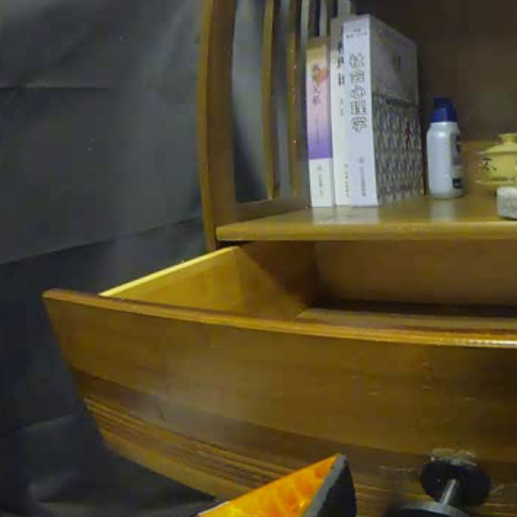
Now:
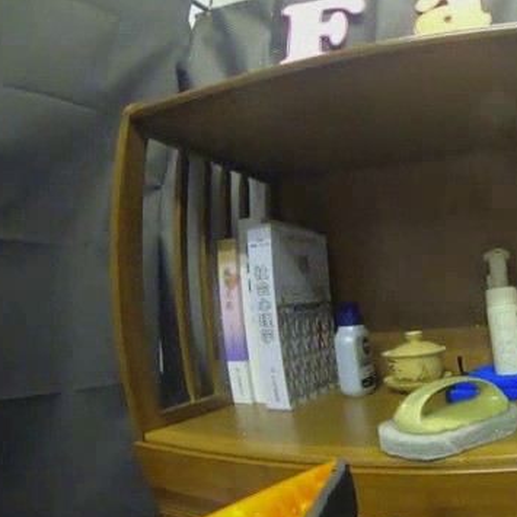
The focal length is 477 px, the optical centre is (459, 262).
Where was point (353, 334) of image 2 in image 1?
[446, 130]
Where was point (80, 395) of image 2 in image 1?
[136, 238]
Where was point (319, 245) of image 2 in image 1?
[411, 51]
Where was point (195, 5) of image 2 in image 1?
out of view
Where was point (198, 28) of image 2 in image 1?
out of view
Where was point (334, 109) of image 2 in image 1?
out of view
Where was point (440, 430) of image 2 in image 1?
out of view
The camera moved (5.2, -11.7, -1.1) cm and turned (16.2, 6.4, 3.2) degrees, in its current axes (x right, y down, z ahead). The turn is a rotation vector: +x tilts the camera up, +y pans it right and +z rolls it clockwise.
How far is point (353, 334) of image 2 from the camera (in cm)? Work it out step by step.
In image 1: (446, 130)
Lens distortion: too large to triangulate
Depth by eye ≈ 58.6 cm
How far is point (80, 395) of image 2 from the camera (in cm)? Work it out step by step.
In image 1: (136, 238)
Lens distortion: too large to triangulate
Depth by eye ≈ 72.1 cm
